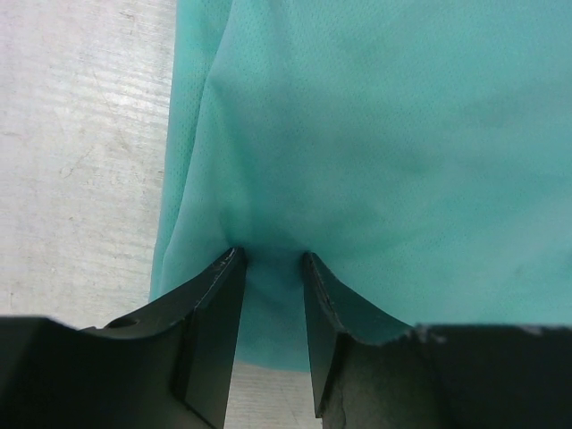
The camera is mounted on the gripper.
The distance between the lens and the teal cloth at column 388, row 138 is five inches.
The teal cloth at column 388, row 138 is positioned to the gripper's right.
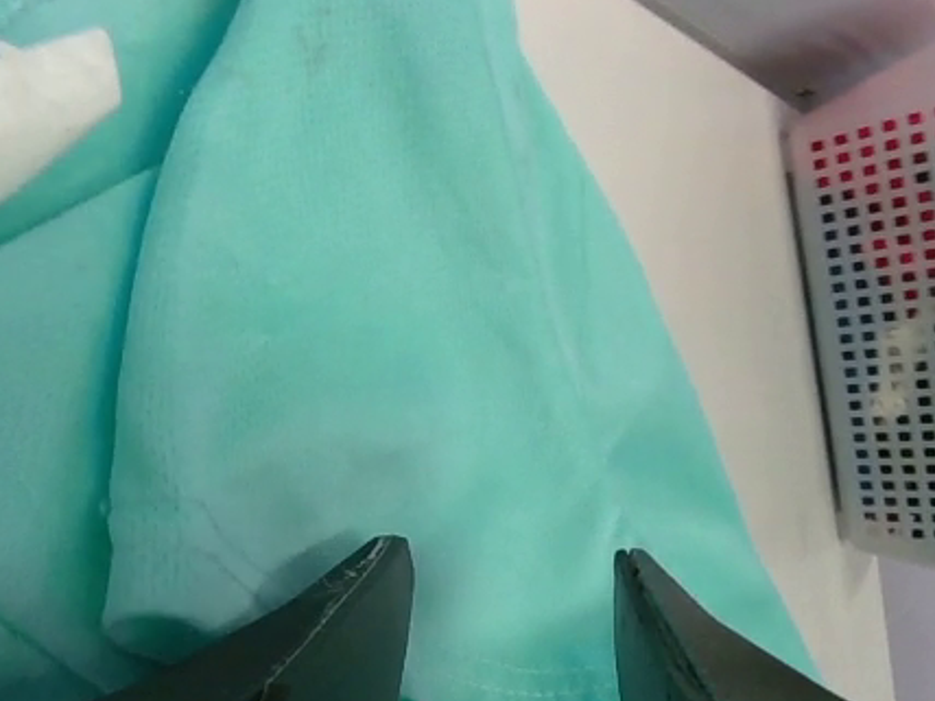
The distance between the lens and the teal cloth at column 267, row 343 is six inches.
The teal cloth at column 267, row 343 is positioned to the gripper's left.
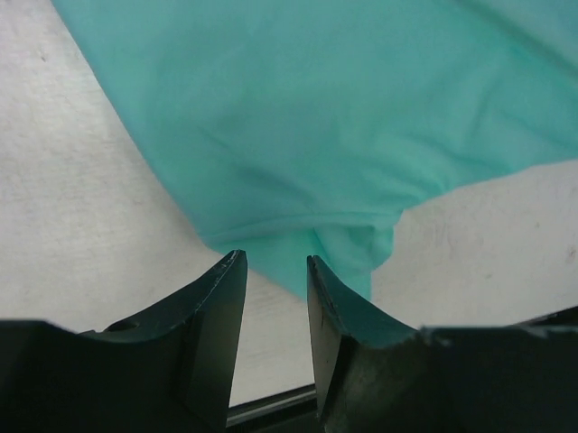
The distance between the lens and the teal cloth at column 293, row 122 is eight inches.
